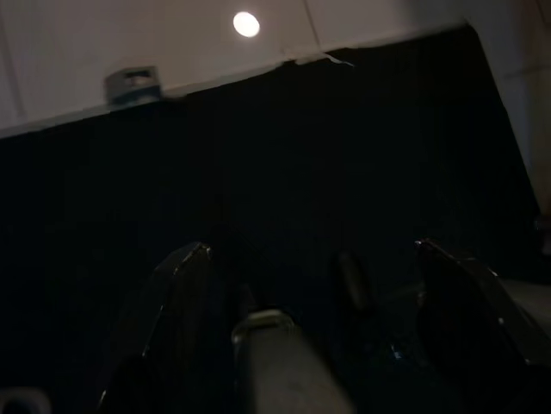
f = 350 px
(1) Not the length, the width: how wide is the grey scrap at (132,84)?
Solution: I'd say 6.9cm.
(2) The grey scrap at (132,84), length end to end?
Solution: It's about 10.3cm long.
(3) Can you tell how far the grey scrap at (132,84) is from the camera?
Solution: About 64.4cm.
